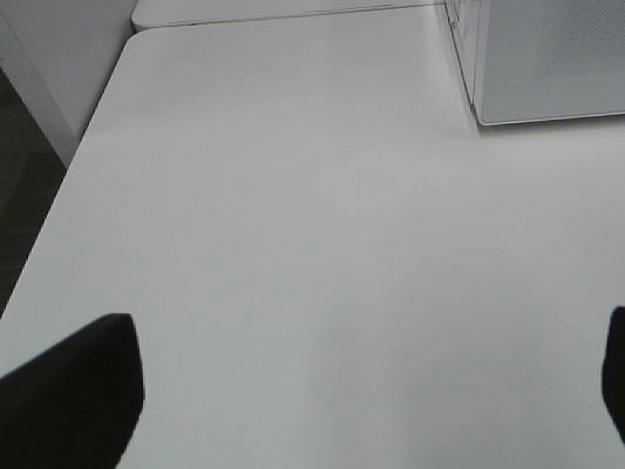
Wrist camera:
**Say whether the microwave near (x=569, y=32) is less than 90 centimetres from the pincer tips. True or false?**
True

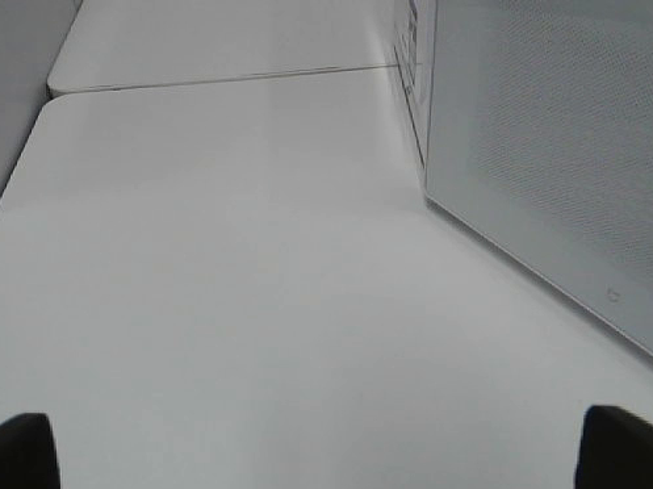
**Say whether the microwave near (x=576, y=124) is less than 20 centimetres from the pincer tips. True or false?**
False

